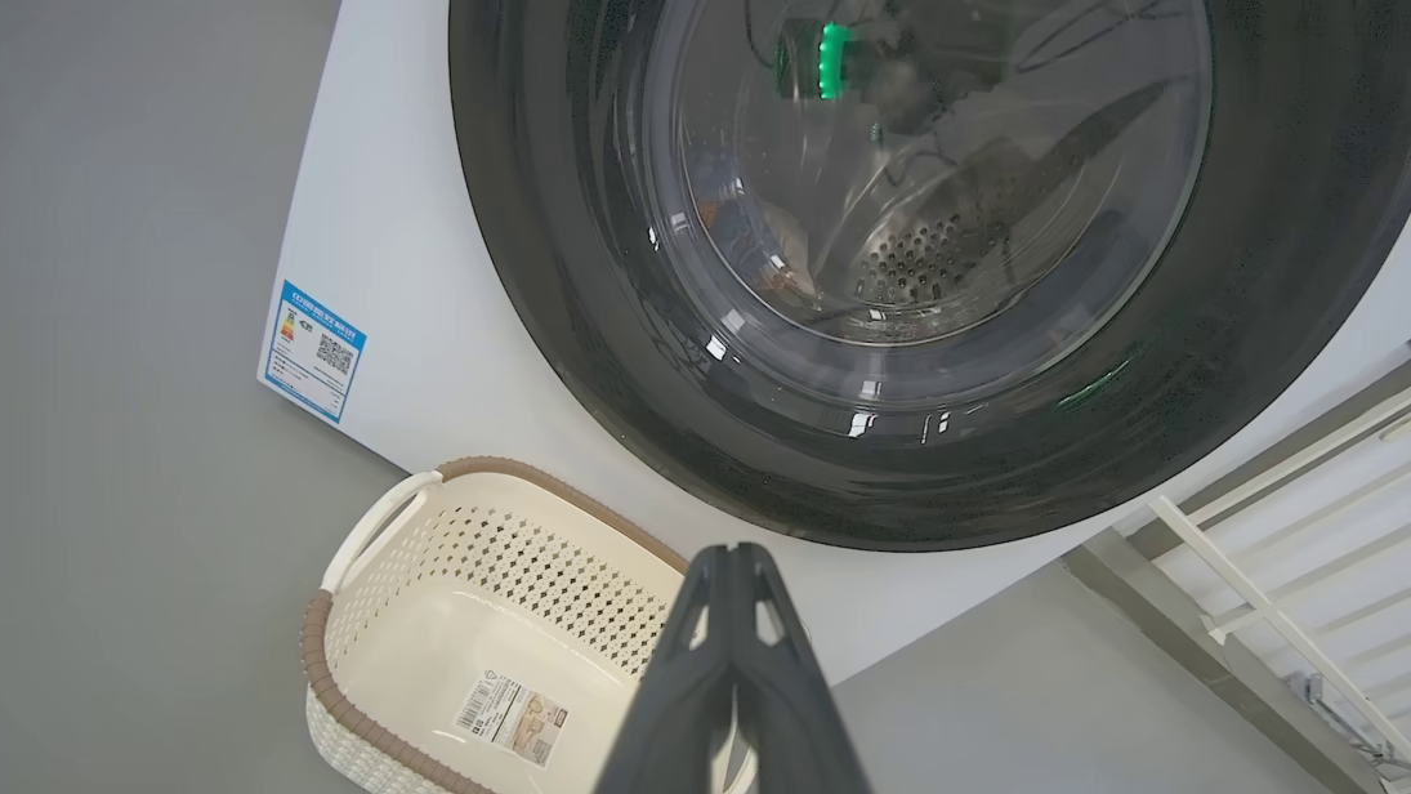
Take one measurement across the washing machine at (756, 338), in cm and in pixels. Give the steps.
True size ≈ 74.3 cm
Edges: (264, 338), (1407, 338)
Size in pixels = 1407 - 264 = 1143 px
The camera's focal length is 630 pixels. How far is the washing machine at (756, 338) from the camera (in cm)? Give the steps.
Depth = focal length × true size / size in pixels = 630 × 74.3 / 1143 = 41.0 cm
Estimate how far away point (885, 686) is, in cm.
76.5
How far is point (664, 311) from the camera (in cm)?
37.7
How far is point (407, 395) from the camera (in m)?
0.472
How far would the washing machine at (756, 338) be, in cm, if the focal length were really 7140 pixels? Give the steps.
Depth = focal length × true size / size in pixels = 7140 × 74.3 / 1143 = 464.1 cm
